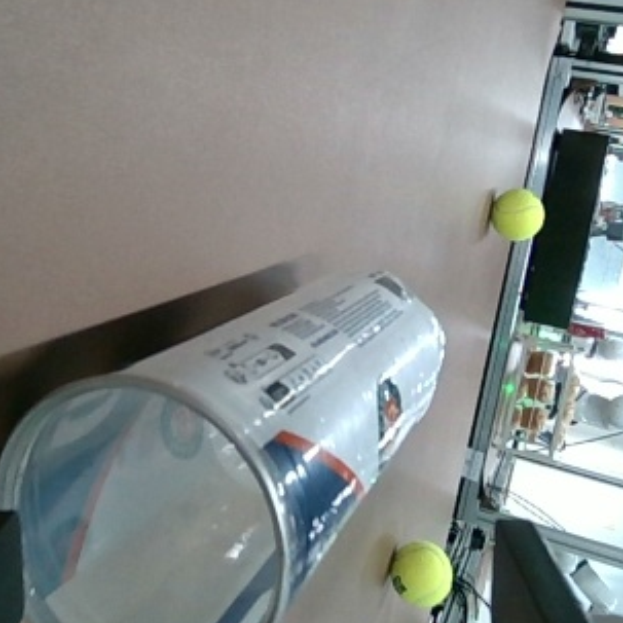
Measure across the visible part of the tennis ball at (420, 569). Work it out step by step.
Actual size ≈ 6.5 cm
Opposite edges: (420, 541), (420, 605)
Size in pixels = 605 − 541 = 64 px
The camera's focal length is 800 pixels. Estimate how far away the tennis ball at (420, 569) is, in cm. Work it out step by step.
Depth = focal length × actual size ÷ size in pixels = 800 × 6.5 ÷ 64 = 81.2 cm
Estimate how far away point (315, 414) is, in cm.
20.3
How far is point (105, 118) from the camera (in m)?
0.201
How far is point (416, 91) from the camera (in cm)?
51.3
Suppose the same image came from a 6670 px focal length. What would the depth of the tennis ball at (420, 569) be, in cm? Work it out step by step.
Depth = focal length × actual size ÷ size in pixels = 6670 × 6.5 ÷ 64 = 677.4 cm
